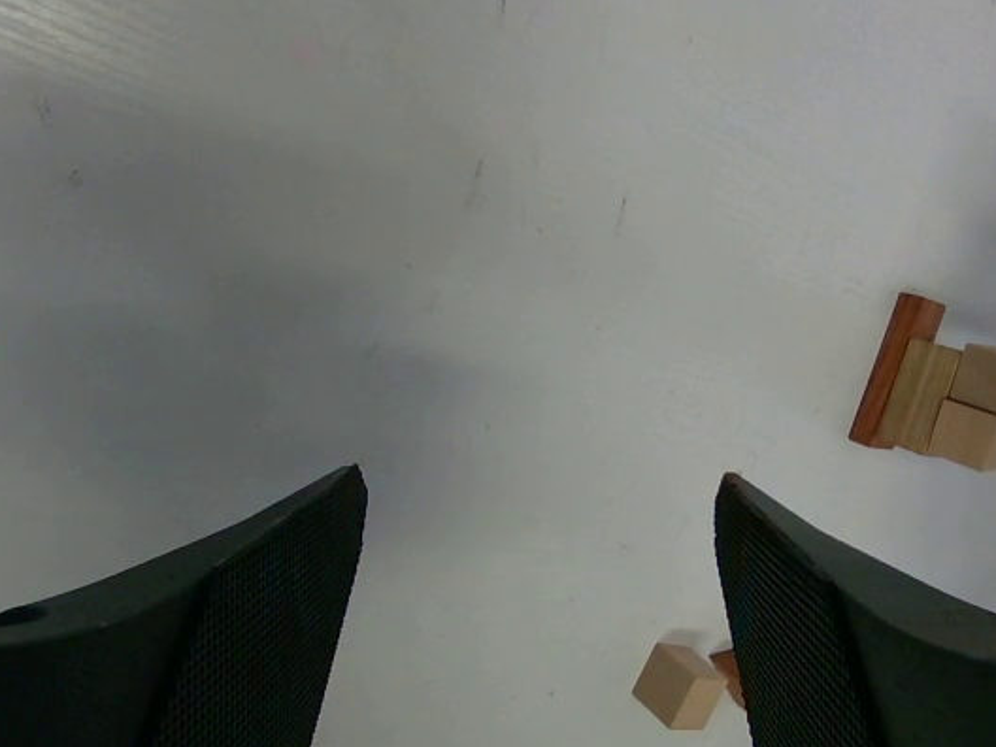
### Camera view: the tan cube at pixel 681,687 left or right of the gripper?
right

### Suppose you drive the end effector forward by 3.2 in. Would you still come up short of the tan cube at pixel 681,687? True or false?
false

